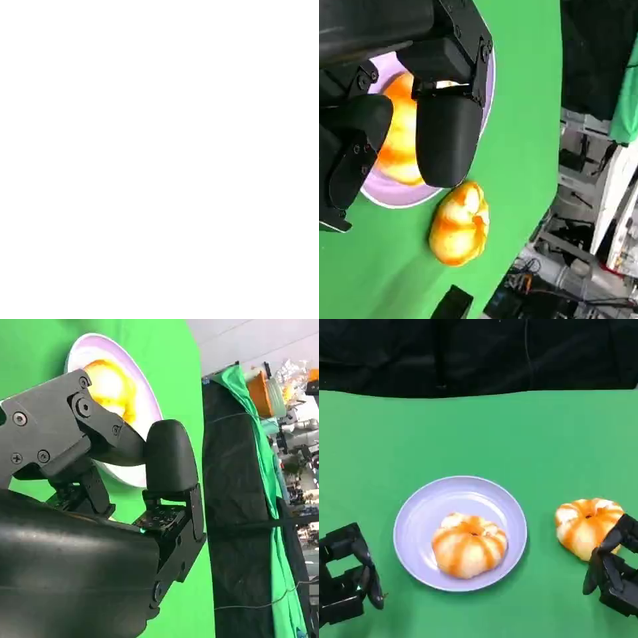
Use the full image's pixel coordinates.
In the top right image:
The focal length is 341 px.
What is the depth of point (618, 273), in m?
2.65
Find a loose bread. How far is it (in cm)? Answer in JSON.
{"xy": [459, 226], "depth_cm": 40.1}
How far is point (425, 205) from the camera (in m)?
0.39
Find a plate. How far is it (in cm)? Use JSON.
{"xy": [385, 192], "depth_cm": 30.8}
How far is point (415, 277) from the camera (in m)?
0.42
